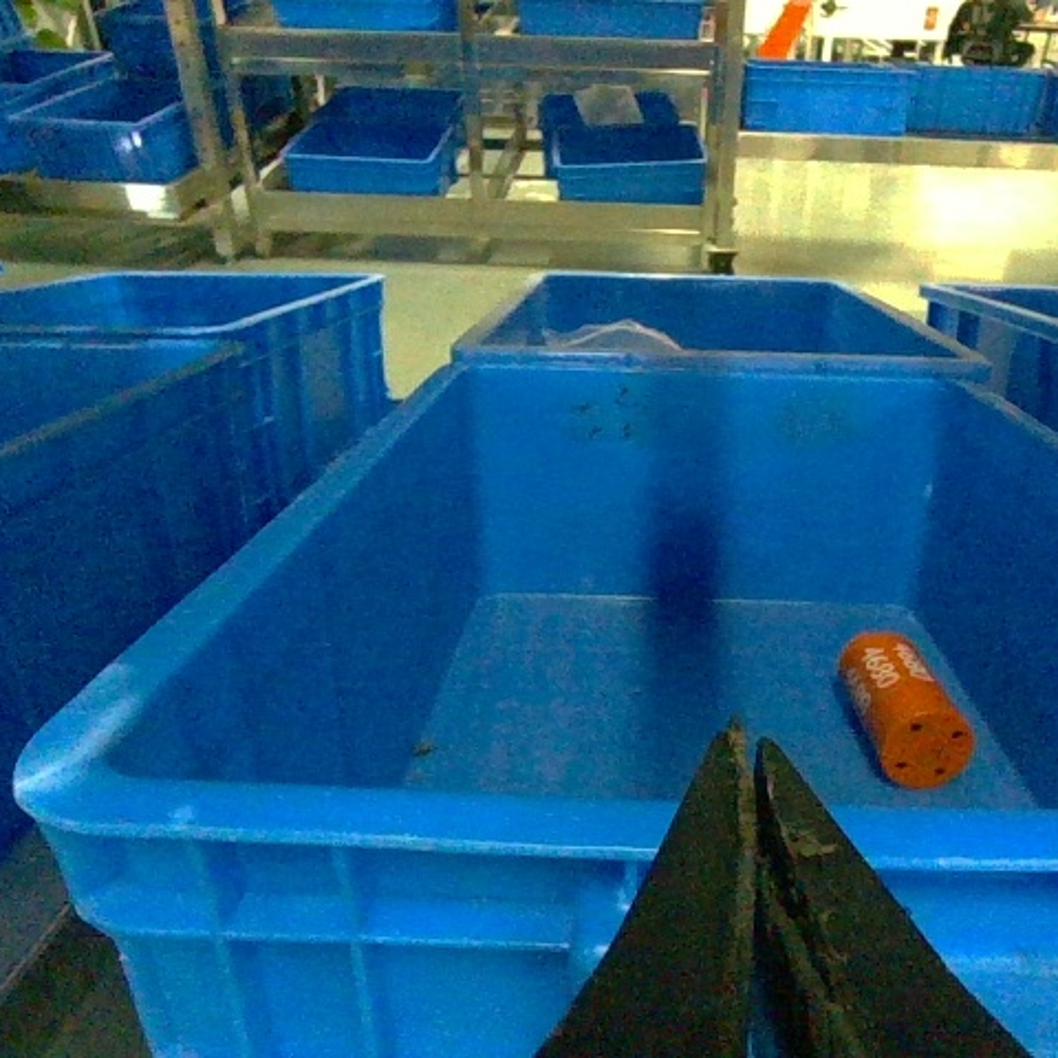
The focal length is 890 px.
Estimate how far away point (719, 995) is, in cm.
6.0
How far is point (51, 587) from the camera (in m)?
0.385
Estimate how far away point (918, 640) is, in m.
0.562
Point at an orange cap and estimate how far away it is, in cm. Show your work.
Pixel: (904, 706)
Edges: (850, 642), (949, 780)
Apparent size = √((949 − 850)² + (780 − 642)²) = 170 px
Actual size ≈ 8.1 cm
Depth = focal length × actual size ÷ apparent size = 890 × 8.1 ÷ 170 = 42.4 cm
